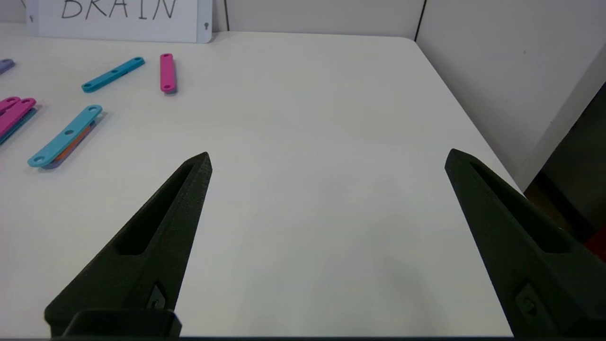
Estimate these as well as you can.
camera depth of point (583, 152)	120.2 cm
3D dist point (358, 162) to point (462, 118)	19.2 cm
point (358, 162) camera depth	35.1 cm
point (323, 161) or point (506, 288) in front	point (506, 288)
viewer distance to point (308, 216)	29.0 cm
